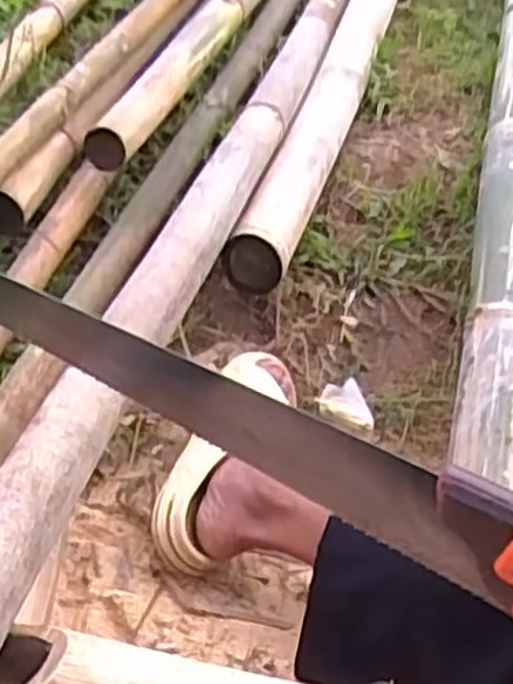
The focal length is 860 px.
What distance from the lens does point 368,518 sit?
0.46m

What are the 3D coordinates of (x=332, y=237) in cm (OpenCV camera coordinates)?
(10.7, -14.0, 123.2)

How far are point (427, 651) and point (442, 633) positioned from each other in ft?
0.07

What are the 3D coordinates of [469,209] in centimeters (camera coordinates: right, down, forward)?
(30.0, -18.2, 123.6)

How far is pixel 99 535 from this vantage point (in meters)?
0.83

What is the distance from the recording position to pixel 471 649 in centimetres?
68.1

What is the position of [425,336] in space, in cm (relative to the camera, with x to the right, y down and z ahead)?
(22.3, -0.5, 113.3)

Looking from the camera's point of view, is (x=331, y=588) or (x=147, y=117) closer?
(x=331, y=588)

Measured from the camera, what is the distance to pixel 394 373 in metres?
1.07

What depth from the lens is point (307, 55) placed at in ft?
4.58

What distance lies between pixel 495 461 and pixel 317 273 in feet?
1.48

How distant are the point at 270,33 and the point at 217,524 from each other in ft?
3.52

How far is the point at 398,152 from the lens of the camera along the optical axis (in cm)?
132.8

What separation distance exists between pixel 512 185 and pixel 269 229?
321mm

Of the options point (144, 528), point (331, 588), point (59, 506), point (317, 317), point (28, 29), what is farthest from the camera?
point (28, 29)

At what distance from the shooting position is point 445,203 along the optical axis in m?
1.24

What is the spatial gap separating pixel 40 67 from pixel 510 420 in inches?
35.90

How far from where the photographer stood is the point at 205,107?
4.507ft

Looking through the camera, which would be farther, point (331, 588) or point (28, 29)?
point (28, 29)

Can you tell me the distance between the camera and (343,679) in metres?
0.69

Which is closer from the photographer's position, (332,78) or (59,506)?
(59,506)

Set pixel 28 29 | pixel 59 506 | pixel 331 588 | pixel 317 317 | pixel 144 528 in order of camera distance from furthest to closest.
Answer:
pixel 28 29 > pixel 317 317 > pixel 144 528 > pixel 331 588 > pixel 59 506

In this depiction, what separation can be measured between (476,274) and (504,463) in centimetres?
33.7
